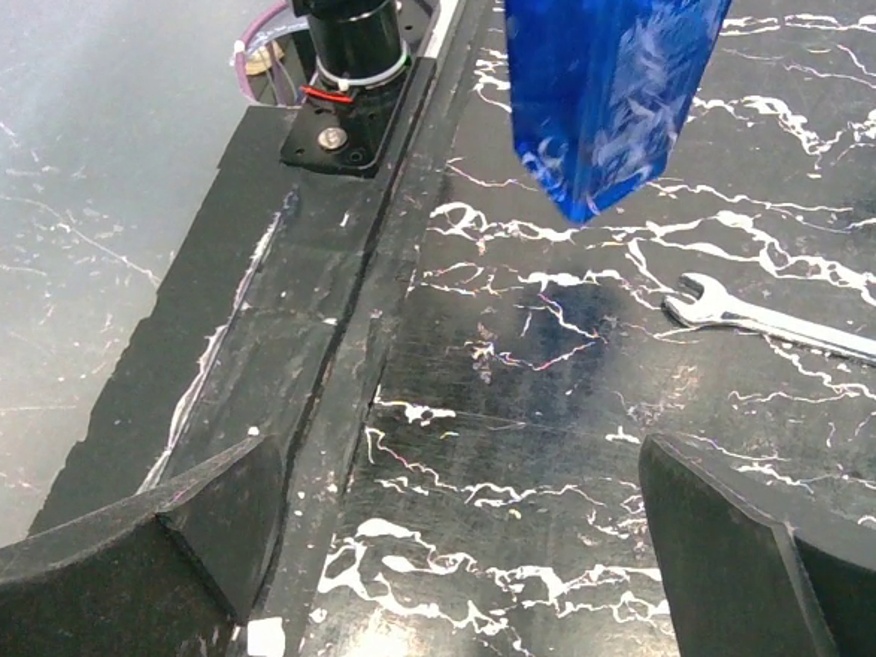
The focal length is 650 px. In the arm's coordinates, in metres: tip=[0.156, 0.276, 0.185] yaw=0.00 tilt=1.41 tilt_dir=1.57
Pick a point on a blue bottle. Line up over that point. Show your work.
Blue bottle: pixel (605, 55)
Spot straight below the gripper: (481, 596)
Error right in the image ≈ 0.054 m
Error up in the image ≈ 0.155 m
Image right, in the arm's axes = (cos(yaw), sin(yaw)) = (cos(0.00), sin(0.00)) = (1.000, 0.000)
Image up, in the arm's axes = (-sin(yaw), cos(yaw)) = (0.000, 1.000)
Move = error right * image right + error up * image up = 0.054 * (1.000, 0.000) + 0.155 * (0.000, 1.000) = (0.054, 0.155) m
New position = tip + move = (0.156, 0.276) + (0.054, 0.155) = (0.210, 0.431) m
Length of the move = sqrt(0.054^2 + 0.155^2) = 0.164 m
Lined up to begin with (within 0.02 m)? 0.164 >= 0.02, so no
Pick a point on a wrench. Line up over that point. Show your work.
Wrench: pixel (715, 309)
Spot straight below the gripper: (481, 596)
Error right in the image ≈ 0.134 m
Error up in the image ≈ 0.146 m
Image right, in the arm's axes = (cos(yaw), sin(yaw)) = (cos(0.00), sin(0.00)) = (1.000, 0.000)
Image up, in the arm's axes = (-sin(yaw), cos(yaw)) = (0.000, 1.000)
Move = error right * image right + error up * image up = 0.134 * (1.000, 0.000) + 0.146 * (0.000, 1.000) = (0.134, 0.146) m
New position = tip + move = (0.156, 0.276) + (0.134, 0.146) = (0.290, 0.422) m
Length of the move = sqrt(0.134^2 + 0.146^2) = 0.198 m
Lined up to begin with (within 0.02 m)? 0.198 >= 0.02, so no
